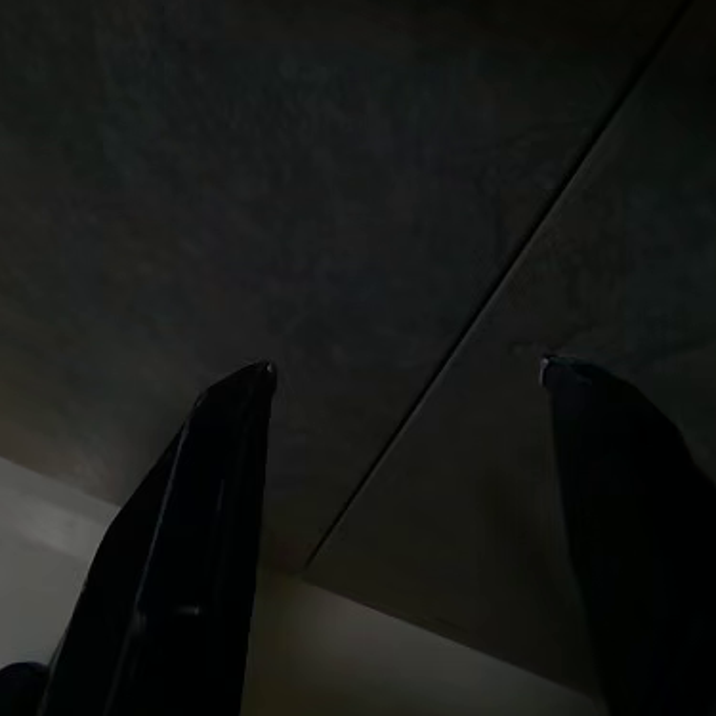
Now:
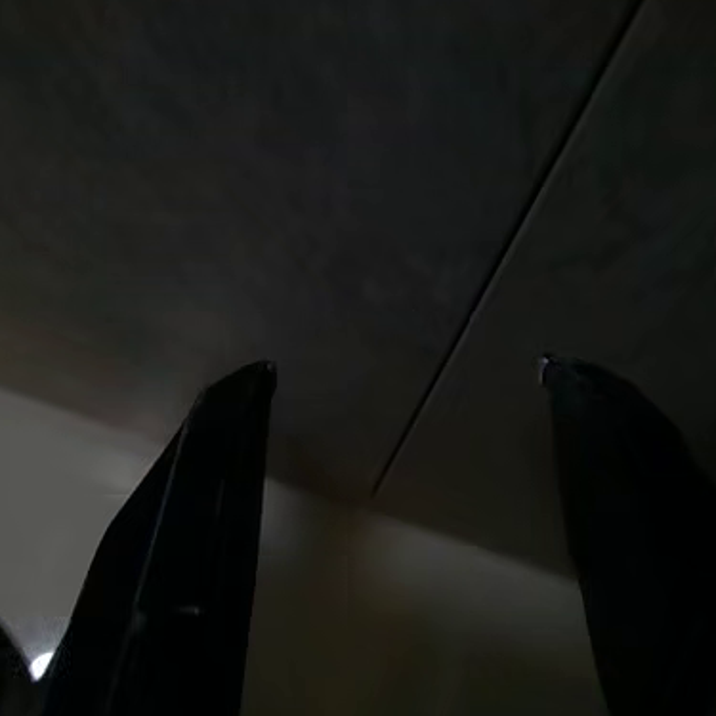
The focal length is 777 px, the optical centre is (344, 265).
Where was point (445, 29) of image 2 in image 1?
[433, 133]
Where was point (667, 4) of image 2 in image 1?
[620, 133]
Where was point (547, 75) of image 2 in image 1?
[516, 179]
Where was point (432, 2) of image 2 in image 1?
[424, 110]
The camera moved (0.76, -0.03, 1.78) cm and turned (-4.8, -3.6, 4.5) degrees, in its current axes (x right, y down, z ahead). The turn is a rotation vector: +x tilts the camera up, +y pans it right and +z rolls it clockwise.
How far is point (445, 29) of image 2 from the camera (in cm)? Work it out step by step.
Match in image 1: (433, 133)
Lens distortion: small
Without the rotation = (433, 133) rotated by (4.8, 3.6, -4.5) degrees = (471, 55)
Shift in x = 471 - 445 = 26 px
Pixels from centre = 471 - 344 = 127 px
Depth = (focal length * move right - pixels from centre * move ahead) / shift = (777 * 0.76 - 127 * 1.78) / 26 = (590.52 - 226.06) / 26 = 364.46 / 26 = 14.0 cm
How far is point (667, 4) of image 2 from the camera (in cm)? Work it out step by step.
Match in image 1: (620, 133)
Lens distortion: small
Without the rotation = (620, 133) rotated by (4.8, 3.6, -4.5) degrees = (668, 36)
Shift in y = 36 - 4 = 32 px
Pixels from centre = 36 - 265 = -229 px
Depth = (focal length * move down - pixels from centre * move ahead) / shift = (777 * (-0.03) - (-229) * 1.78) / 32 = (-23.31 - (-407.62)) / 32 = 384.31 / 32 = 12.0 cm
